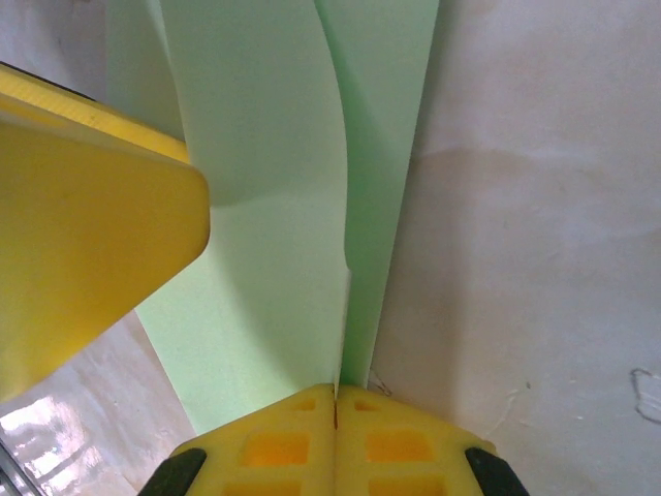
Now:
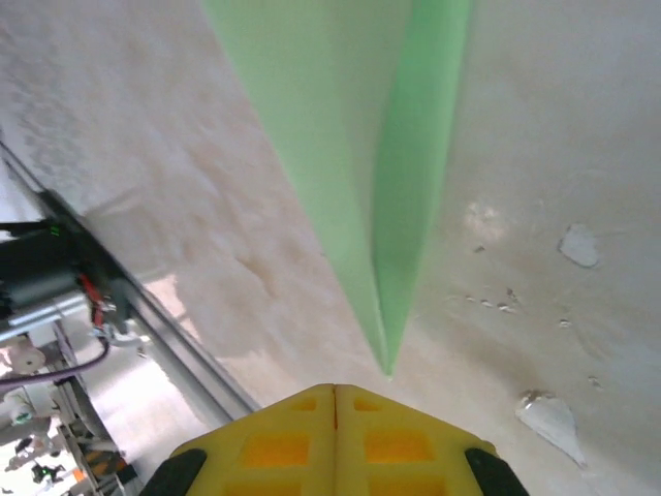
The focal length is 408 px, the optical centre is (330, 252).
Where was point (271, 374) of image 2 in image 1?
out of view
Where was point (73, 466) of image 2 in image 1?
out of view
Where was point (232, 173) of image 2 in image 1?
[121, 408]
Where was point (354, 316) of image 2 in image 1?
out of view
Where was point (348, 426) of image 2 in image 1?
on the gripper
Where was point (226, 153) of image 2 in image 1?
[115, 391]
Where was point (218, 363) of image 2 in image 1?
out of view
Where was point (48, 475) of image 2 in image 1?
out of view
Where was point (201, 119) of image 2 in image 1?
[93, 354]
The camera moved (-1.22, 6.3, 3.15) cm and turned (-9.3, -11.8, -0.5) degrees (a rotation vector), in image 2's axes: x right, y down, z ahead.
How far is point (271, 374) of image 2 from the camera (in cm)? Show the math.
Match in image 1: out of view, so can't triangulate
Depth ≈ 18.5 cm
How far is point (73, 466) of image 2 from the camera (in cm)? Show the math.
Match in image 1: out of view, so can't triangulate
Depth ≈ 304.3 cm
